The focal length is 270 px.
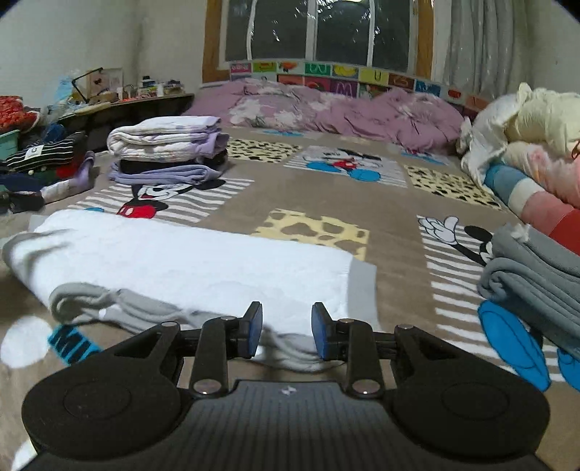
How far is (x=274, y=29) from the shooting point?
1322 millimetres

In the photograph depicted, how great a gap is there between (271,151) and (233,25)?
142.3 cm

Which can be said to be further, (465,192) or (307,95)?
(307,95)

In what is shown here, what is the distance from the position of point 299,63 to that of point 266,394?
5.772 ft

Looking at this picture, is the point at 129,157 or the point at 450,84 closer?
the point at 129,157

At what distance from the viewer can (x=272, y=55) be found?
1417mm

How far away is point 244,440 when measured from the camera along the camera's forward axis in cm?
4.0

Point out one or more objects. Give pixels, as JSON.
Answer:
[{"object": "folded white garment", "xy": [189, 261]}]

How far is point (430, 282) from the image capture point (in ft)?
0.868

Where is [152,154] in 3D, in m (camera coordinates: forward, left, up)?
(0.474, 0.270, 0.181)

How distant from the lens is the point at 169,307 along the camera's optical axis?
0.170m

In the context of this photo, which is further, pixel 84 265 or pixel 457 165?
pixel 457 165

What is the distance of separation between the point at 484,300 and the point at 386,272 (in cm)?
12.4

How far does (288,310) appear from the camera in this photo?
7.04 inches

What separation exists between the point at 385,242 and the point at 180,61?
2.068 meters

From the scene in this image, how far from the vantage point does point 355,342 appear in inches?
3.13

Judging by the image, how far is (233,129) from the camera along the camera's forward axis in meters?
1.190

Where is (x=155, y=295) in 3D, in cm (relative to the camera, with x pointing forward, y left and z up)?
(17.9, 9.6, -3.8)
